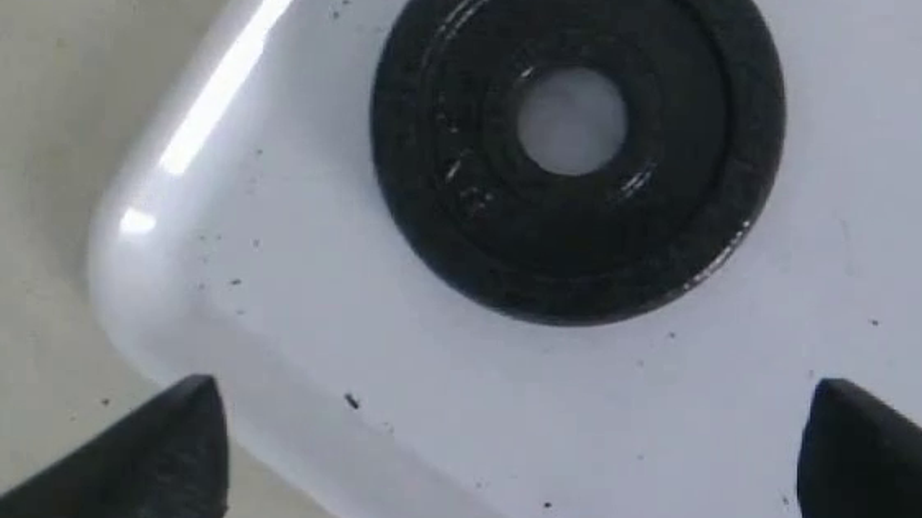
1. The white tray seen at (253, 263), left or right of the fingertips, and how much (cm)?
left 6.6
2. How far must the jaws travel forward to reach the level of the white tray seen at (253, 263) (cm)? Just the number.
8.5
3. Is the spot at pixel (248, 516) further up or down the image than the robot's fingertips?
down
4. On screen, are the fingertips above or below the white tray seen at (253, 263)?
below
